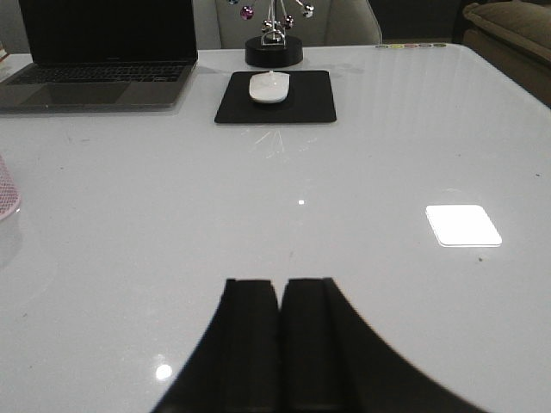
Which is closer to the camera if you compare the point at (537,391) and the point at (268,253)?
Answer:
The nearer one is the point at (537,391).
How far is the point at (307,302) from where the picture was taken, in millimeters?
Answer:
About 105 mm from the camera.
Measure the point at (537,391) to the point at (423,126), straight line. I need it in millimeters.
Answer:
It's about 358 mm.
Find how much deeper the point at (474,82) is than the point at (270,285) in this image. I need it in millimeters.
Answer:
The point at (474,82) is farther by 557 mm.
